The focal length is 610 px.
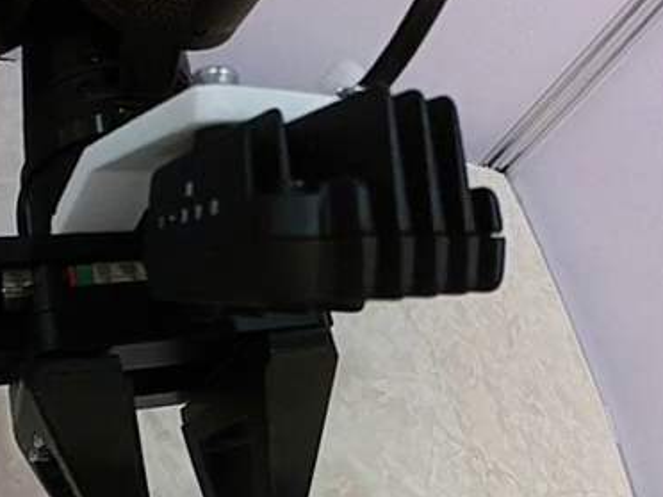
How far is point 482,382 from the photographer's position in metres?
0.539

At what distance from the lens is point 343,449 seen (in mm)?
423

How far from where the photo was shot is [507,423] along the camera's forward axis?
0.524m

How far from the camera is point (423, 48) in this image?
26.27 inches

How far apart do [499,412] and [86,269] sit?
0.478m

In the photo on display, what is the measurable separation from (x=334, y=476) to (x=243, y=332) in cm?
30.5

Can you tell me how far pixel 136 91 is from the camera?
16.1 cm

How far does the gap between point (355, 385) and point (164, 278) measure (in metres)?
0.390

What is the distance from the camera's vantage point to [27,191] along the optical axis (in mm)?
155

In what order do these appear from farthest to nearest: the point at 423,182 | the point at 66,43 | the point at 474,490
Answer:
the point at 474,490
the point at 66,43
the point at 423,182

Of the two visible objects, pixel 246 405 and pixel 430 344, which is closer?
pixel 246 405

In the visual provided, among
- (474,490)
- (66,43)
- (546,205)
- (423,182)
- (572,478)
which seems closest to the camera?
(423,182)

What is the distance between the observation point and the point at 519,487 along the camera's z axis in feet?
1.593

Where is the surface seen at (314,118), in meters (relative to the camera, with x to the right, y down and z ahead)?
(-0.002, -0.016, 0.072)

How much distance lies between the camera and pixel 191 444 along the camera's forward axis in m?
0.172

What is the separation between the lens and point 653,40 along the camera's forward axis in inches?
25.31

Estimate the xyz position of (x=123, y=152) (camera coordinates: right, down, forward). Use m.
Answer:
(-0.033, -0.016, 0.094)

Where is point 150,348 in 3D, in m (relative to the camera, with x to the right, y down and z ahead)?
(-0.039, 0.021, 0.125)

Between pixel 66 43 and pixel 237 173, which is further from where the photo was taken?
pixel 66 43

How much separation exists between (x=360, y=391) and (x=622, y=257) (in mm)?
386

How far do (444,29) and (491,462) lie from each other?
1.495 ft

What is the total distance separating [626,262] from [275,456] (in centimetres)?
62.9

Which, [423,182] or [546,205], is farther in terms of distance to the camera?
[546,205]
